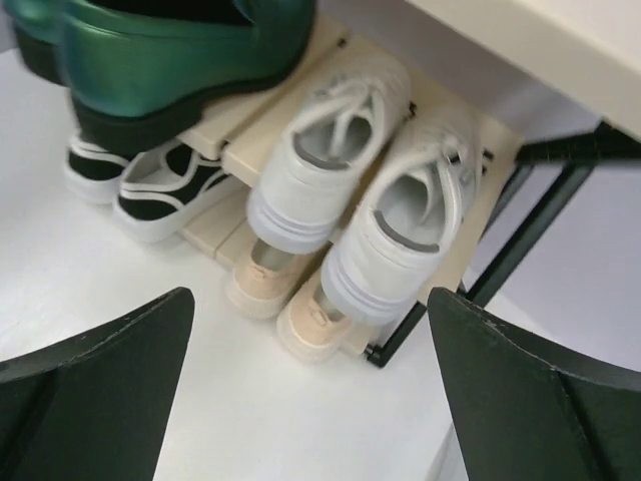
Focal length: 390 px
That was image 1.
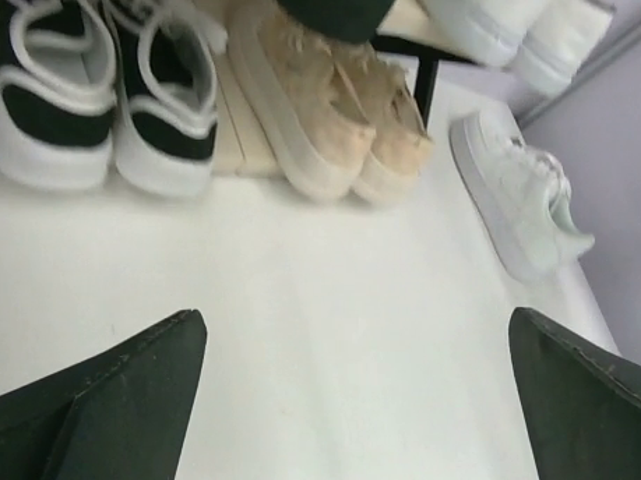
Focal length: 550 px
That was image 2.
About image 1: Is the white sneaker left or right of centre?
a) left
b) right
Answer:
b
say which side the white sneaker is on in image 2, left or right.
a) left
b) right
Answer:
b
